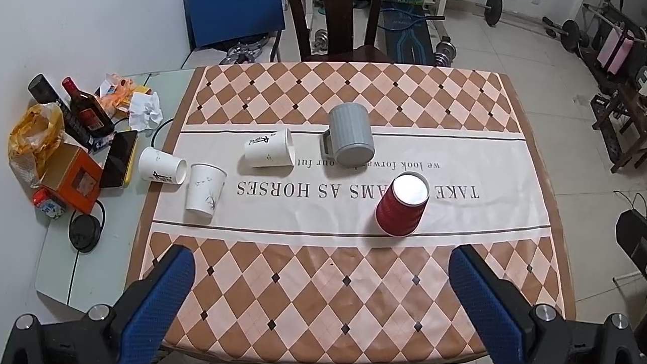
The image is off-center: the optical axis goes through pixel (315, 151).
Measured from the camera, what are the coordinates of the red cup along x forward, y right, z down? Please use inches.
17.3, 4.8, 2.8
